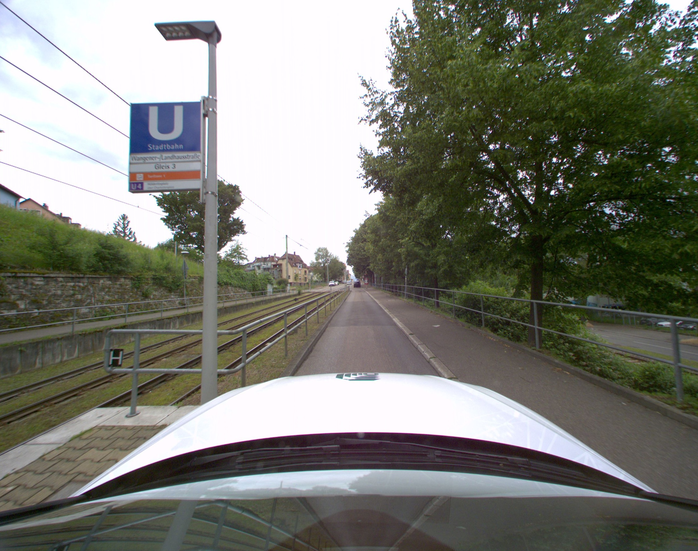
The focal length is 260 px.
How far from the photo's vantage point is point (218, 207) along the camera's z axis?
8.59ft

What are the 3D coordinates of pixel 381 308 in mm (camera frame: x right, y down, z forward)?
(1446, 1824, 13875)

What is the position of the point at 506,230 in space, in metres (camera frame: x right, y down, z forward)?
(4.15, -1.16, 7.12)

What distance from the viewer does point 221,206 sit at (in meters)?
2.65

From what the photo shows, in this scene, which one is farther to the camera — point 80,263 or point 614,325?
point 614,325

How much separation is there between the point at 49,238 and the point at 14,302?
2.85m

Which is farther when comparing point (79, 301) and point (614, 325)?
point (614, 325)

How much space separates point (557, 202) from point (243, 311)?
21831 millimetres

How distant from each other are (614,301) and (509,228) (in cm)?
286

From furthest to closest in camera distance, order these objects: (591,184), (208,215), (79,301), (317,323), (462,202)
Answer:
(79,301) > (317,323) > (462,202) > (591,184) > (208,215)

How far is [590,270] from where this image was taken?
4591mm

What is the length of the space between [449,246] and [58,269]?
57.3ft

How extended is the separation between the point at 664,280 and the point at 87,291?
20.0 m

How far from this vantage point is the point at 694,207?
3774mm

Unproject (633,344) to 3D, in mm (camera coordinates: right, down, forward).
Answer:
(27628, 6910, 25806)

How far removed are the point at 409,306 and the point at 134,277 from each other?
1567 centimetres

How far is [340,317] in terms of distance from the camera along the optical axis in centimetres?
1068

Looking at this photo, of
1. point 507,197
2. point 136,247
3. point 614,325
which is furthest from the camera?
point 614,325

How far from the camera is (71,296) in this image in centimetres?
1165

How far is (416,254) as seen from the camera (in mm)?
12038

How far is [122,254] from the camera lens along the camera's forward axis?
14.3 meters

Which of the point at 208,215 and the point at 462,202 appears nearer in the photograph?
the point at 208,215

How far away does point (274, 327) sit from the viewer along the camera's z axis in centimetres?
1397
